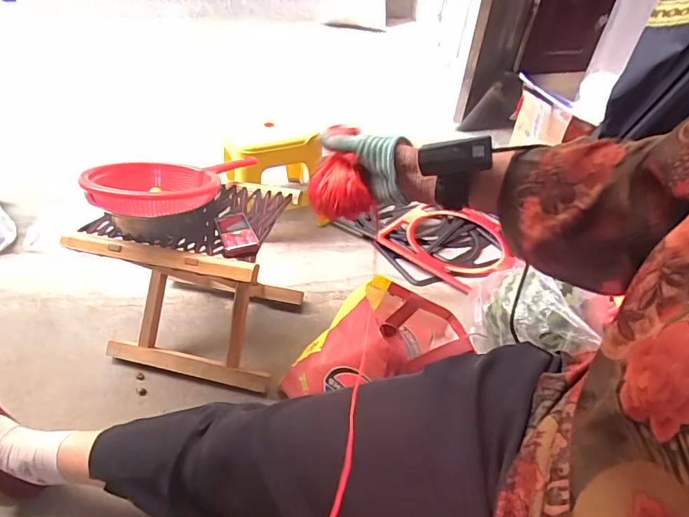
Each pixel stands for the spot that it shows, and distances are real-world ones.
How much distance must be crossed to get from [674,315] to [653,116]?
0.973 meters

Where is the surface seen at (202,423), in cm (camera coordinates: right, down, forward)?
(-17.6, 20.2, 52.4)

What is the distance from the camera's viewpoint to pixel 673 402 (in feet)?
0.647

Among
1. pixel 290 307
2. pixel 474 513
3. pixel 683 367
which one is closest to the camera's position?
pixel 683 367

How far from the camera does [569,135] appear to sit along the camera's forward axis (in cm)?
133.1

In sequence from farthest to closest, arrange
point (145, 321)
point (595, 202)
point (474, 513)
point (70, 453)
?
point (145, 321), point (70, 453), point (595, 202), point (474, 513)

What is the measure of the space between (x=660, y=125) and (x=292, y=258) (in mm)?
883

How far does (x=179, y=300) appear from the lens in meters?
1.008

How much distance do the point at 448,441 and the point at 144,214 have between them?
52.0cm

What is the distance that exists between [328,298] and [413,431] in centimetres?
68.2

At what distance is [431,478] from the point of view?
1.236ft

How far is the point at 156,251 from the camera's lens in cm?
67.2

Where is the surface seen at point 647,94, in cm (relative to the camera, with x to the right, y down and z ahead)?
(64.6, -35.2, 101.0)

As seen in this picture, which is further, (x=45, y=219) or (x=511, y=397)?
(x=45, y=219)

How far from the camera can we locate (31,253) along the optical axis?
110.4 centimetres

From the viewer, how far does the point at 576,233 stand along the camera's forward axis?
41.3 centimetres

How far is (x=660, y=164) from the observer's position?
33.8 cm

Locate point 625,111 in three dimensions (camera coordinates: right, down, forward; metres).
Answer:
(0.627, -0.331, 1.053)

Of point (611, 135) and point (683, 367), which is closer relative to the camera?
point (683, 367)

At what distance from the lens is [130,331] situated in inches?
36.66

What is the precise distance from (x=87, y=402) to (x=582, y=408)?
0.851 meters

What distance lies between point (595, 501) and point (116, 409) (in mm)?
807

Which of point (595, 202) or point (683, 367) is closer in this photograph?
point (683, 367)
